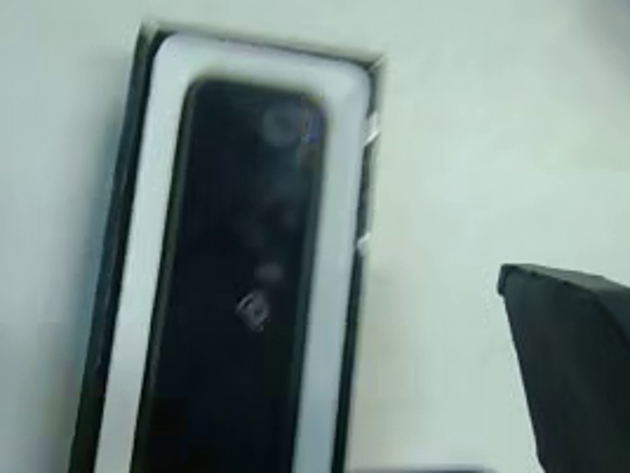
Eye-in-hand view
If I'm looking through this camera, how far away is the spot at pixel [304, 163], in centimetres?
About 13.7 cm.
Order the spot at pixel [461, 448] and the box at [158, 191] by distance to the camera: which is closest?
The box at [158, 191].
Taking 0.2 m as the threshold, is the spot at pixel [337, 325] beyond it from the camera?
No.
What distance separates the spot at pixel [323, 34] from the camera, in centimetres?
About 17.1 cm.
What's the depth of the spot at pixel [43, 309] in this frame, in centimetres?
About 14.0 cm.
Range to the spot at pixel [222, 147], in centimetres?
About 13.5 cm.
